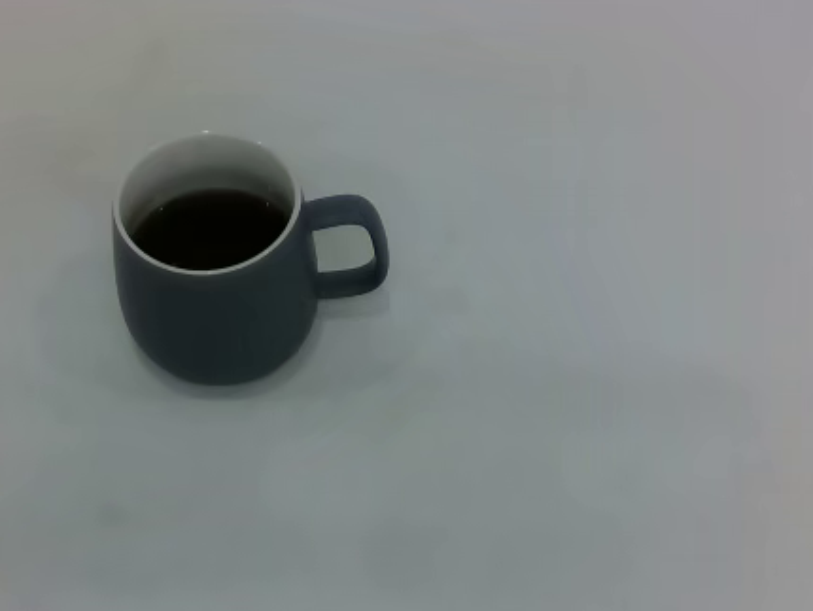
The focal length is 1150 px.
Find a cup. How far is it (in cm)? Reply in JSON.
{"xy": [220, 328], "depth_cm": 51.8}
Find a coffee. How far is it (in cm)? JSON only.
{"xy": [208, 229], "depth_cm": 54.3}
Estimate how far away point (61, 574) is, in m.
0.513
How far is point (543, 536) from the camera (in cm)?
52.7
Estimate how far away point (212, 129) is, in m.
0.653
